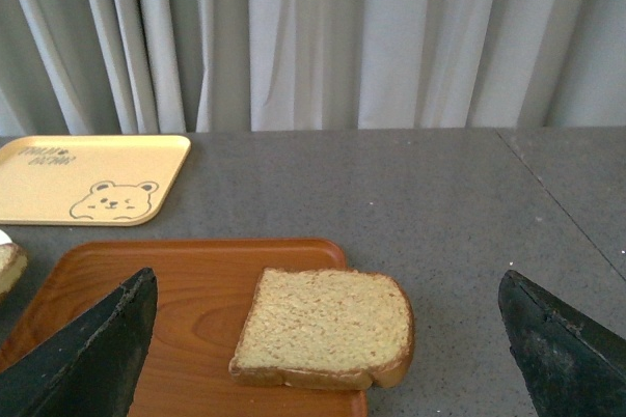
How far ahead of the fingertips is the slice, measured along the gripper's pointing direction? (Unit: cm) Leave out the unit.
16.8
In the hand cam, gripper up or down to aim squarely at the slice?
down
